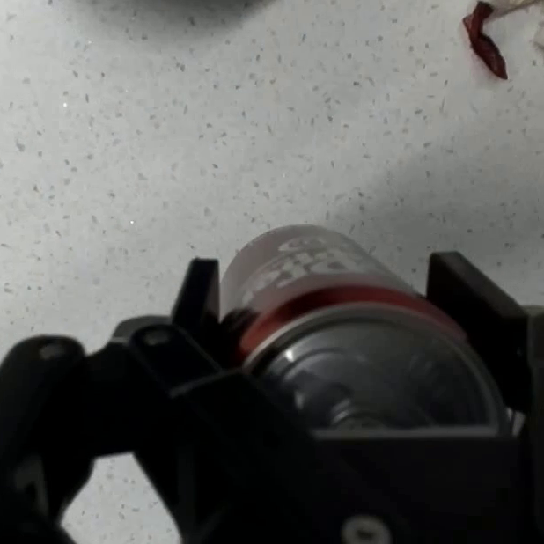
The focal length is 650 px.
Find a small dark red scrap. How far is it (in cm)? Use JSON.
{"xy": [484, 41], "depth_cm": 28.7}
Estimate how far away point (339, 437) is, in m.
0.10
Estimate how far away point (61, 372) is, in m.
0.11
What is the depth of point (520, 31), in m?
0.29
